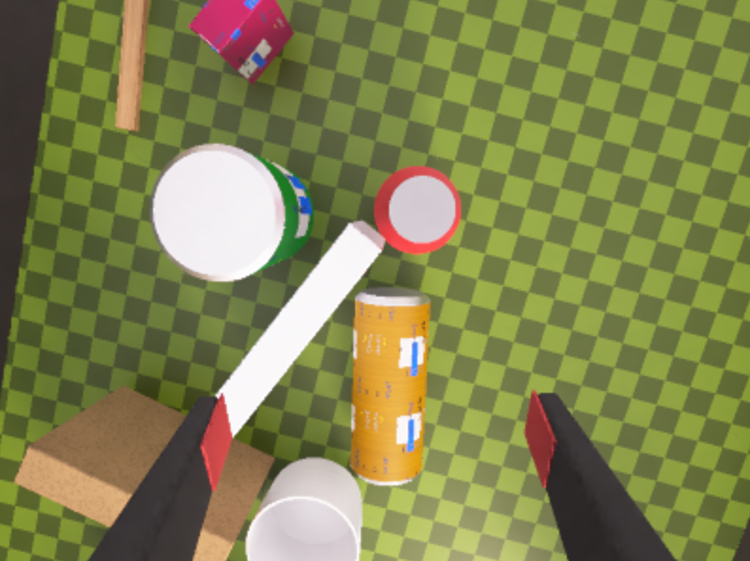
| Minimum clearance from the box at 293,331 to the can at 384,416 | 8 millimetres |
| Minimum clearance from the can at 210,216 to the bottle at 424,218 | 48 millimetres |
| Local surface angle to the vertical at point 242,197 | 90 deg |
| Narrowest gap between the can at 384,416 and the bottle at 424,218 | 34 millimetres |
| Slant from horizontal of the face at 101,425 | 90 deg |
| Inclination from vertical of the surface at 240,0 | 90 deg |
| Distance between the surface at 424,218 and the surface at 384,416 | 166 millimetres |
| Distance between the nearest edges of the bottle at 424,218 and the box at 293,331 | 4 millimetres |
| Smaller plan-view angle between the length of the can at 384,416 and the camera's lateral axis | 88 deg |
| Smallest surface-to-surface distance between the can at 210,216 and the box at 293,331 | 23 millimetres |
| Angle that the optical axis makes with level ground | 82 deg |
